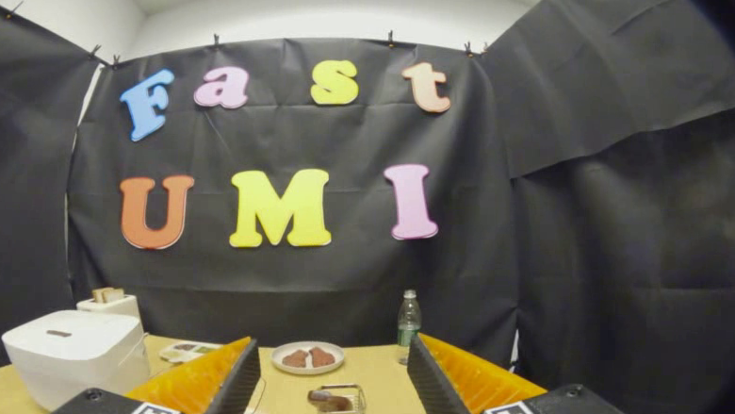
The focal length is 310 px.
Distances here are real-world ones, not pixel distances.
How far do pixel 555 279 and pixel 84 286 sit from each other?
1750 mm

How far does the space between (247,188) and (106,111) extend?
809 millimetres

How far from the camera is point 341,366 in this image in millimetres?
670

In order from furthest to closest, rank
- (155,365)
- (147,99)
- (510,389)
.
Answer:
(147,99), (155,365), (510,389)

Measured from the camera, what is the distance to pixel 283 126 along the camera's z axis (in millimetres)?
1059

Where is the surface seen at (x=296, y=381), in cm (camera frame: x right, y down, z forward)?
(-15.0, 44.9, 56.6)

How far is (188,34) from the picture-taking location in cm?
143.9

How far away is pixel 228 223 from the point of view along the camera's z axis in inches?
37.78

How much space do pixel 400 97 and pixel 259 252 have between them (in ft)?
2.85

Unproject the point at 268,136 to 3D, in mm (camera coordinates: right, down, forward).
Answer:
(-358, -300, 1043)

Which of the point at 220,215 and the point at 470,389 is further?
the point at 220,215

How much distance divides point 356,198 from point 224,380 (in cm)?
97.1

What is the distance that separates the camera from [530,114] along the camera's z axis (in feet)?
3.25

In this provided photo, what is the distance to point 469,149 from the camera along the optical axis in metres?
1.15

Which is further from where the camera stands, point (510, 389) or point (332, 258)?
point (332, 258)

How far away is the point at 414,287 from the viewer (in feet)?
3.37

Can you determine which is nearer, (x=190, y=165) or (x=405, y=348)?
(x=405, y=348)

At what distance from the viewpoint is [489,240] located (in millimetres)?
1078

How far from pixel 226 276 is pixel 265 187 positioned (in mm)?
380

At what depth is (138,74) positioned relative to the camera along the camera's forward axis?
0.93m

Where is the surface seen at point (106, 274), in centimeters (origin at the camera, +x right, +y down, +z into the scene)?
(-95.0, 27.1, 76.6)

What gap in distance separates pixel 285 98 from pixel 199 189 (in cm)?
51.0

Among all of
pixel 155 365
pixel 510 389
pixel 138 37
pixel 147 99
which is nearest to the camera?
pixel 510 389
